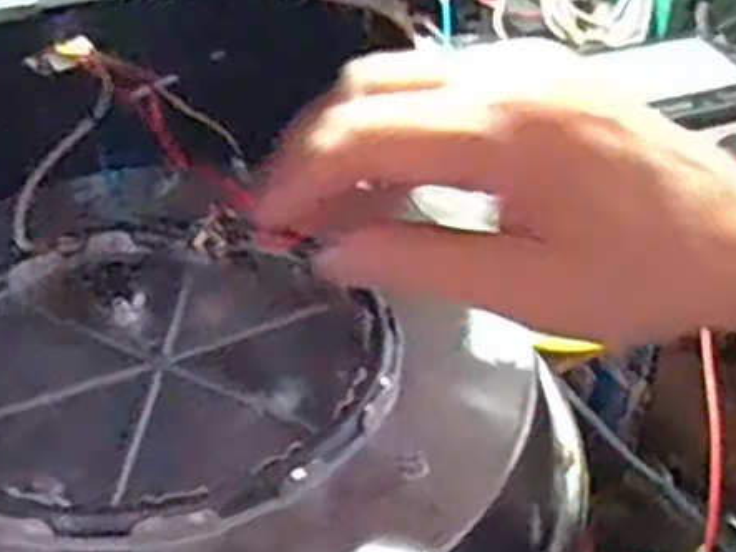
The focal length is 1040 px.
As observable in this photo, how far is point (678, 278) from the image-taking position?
28.8cm

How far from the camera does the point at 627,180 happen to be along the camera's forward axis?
0.280 metres

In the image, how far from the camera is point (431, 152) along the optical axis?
0.286 metres

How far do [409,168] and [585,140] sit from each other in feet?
0.161

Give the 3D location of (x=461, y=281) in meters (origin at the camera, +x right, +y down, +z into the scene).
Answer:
(0.027, 0.002, 0.302)

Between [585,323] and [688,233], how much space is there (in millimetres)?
39

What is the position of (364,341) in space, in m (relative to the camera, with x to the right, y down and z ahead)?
(0.000, 0.023, 0.373)

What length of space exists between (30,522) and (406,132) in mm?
155

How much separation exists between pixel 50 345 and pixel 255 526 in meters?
0.118

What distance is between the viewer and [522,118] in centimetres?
27.6

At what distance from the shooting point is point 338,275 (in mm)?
316

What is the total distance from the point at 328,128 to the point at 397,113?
0.021 metres

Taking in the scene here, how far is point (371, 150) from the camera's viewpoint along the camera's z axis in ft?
0.959

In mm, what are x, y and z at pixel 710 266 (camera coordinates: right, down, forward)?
(97, -3, 286)

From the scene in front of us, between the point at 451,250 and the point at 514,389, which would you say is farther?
the point at 514,389

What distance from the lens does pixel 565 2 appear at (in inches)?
28.87

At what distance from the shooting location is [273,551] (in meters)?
0.301

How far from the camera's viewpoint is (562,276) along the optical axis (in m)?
0.292

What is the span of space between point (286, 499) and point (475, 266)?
0.091 meters

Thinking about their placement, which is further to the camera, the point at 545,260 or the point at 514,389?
the point at 514,389
